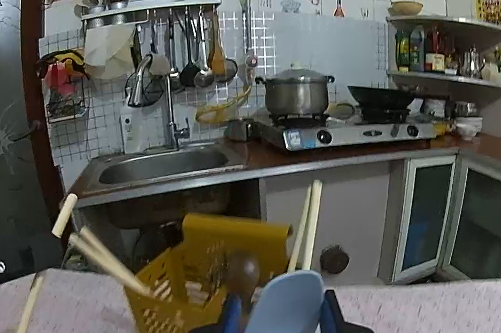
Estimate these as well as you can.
[request] width of the steel pot near x=297, y=91? Use meters. No need to be exact.
[reply] 0.23
[request] What is the true 3D distance from the stove near x=353, y=132 to the light blue spoon near x=284, y=317? Use meters. No need to be exact.
[reply] 1.11
[request] How far back from the lens is the light blue spoon near x=284, y=317? Use meters. No need to be exact.
[reply] 0.11
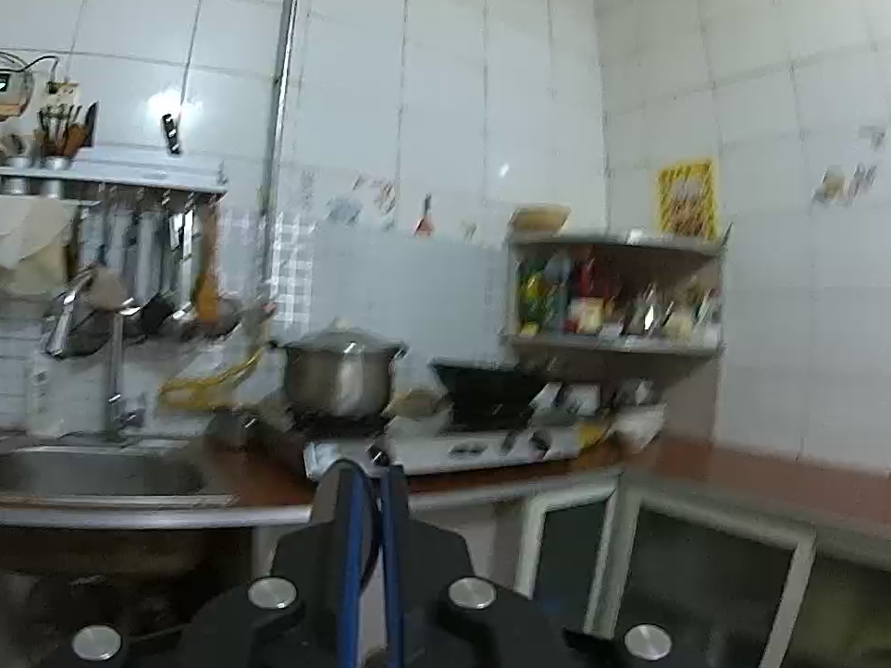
[request] What is the true 3D distance from the steel pot near x=337, y=371 to the stove near x=424, y=446? Use meters. No need to be exact.
[reply] 0.23
[request] How far back from the lens is the steel pot near x=337, y=371? Use meters. No need to be exact.
[reply] 1.16
